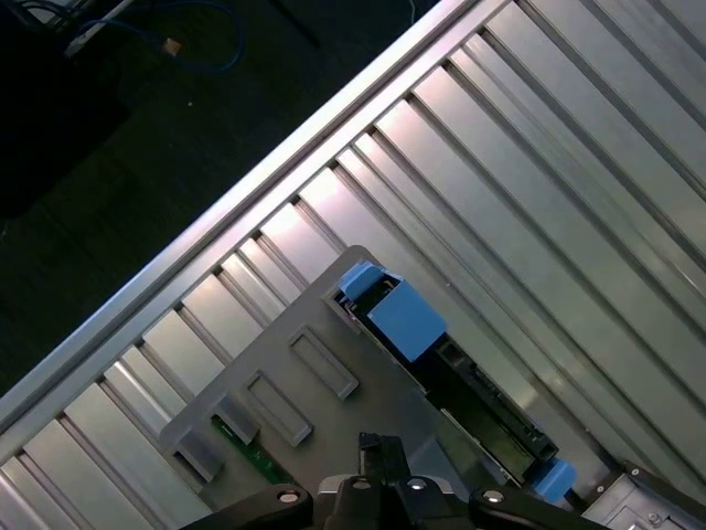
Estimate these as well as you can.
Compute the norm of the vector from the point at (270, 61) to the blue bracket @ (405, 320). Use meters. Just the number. 1.186
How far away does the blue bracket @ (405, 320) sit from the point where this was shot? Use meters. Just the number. 0.164
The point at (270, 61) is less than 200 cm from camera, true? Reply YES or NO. YES.
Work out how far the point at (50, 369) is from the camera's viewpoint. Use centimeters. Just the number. 32.2
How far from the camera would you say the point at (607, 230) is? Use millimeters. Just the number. 335
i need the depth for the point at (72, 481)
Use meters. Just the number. 0.318
